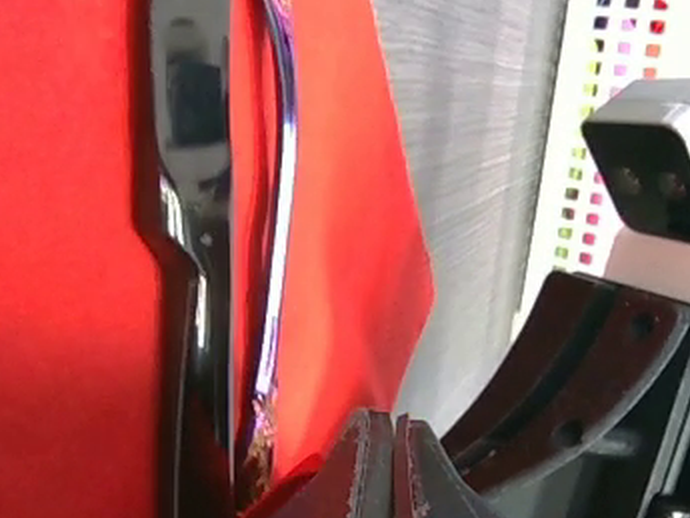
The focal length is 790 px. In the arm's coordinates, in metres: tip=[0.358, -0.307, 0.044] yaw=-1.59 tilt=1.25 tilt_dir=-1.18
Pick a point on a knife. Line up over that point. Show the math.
Knife: pixel (187, 187)
Spot straight below the gripper: (261, 405)
Offset right in the image ≈ -0.019 m
Offset up in the image ≈ 0.051 m
Image right, in the arm's axes = (cos(yaw), sin(yaw)) = (cos(-1.59), sin(-1.59)) = (-0.019, -1.000)
Image up, in the arm's axes = (-sin(yaw), cos(yaw)) = (1.000, -0.019)
Move = offset right * image right + offset up * image up = -0.019 * (-0.019, -1.000) + 0.051 * (1.000, -0.019) = (0.051, 0.018) m
New position = tip + move = (0.358, -0.307) + (0.051, 0.018) = (0.409, -0.289) m
Length of the move = sqrt(0.051^2 + 0.018^2) = 0.054 m
Lined up already (within 0.02 m)? 0.054 >= 0.02, so no
